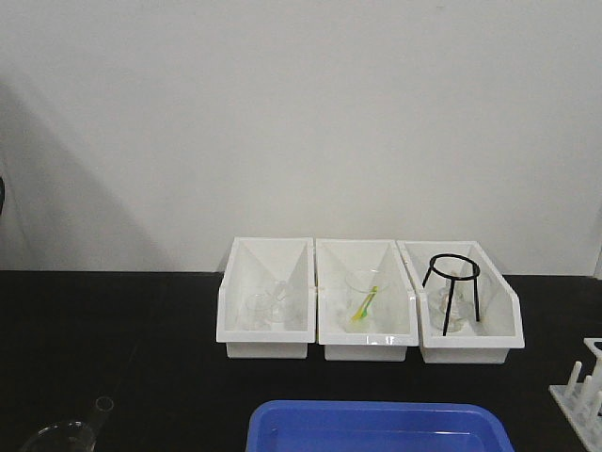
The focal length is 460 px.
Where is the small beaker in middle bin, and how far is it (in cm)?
(358, 282), 90.3 cm
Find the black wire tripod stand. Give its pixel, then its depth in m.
(430, 269), 0.888 m
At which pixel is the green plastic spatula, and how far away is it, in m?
(363, 311), 0.822 m
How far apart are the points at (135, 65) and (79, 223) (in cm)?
35.4
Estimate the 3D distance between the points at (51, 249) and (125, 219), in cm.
18.1
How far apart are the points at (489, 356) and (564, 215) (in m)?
0.381
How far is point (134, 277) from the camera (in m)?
0.997
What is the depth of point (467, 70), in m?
0.832
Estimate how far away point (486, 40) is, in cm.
80.9
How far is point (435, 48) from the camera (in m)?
0.814
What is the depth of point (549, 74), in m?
0.828
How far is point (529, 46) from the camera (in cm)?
80.8
